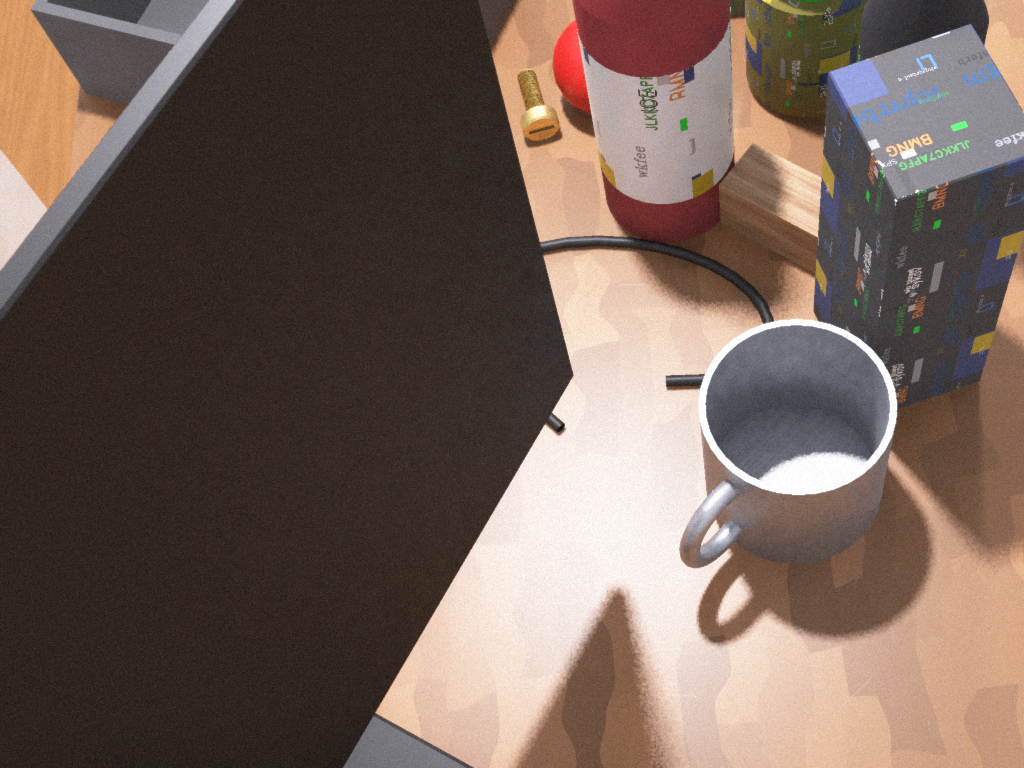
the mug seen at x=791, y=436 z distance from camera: 76.4 cm.
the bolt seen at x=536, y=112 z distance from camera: 86.1 cm.
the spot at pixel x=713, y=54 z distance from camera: 70.5 cm.
